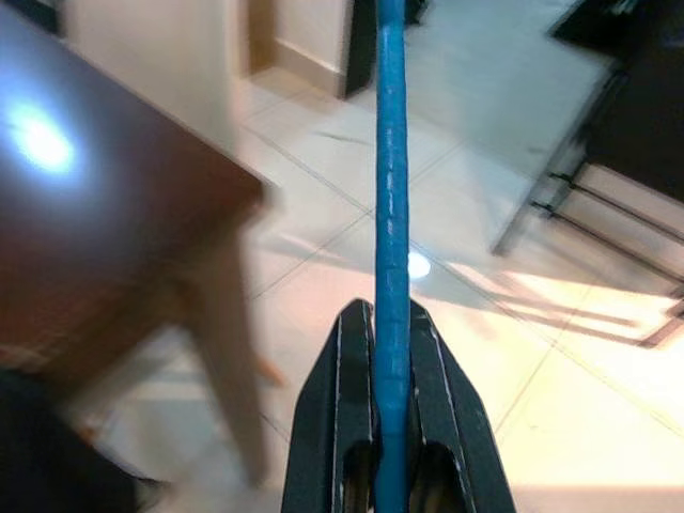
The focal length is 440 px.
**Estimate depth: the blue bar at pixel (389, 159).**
It's 10.2 centimetres away.

